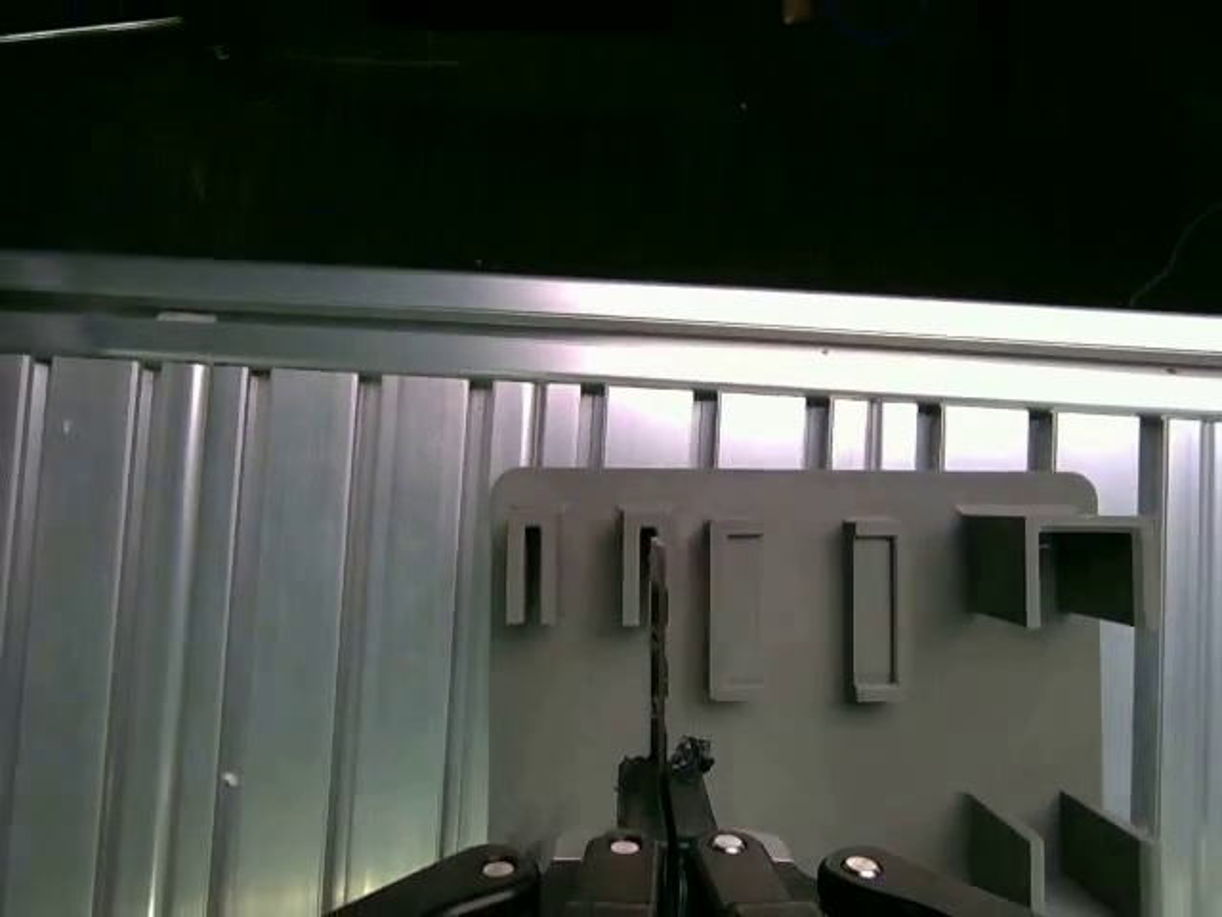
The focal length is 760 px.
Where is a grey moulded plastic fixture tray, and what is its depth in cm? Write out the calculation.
Location: (884, 635)
Opposite edges: (490, 680), (1097, 694)
Apparent size = sqrt((1097 - 490)^2 + (694 - 680)^2) = 607 px
Actual size ≈ 20.6 cm
Depth = focal length * actual size / apparent size = 760 * 20.6 / 607 = 25.8 cm
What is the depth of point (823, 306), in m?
0.266
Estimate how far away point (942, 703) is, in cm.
25.4
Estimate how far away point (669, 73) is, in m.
1.048
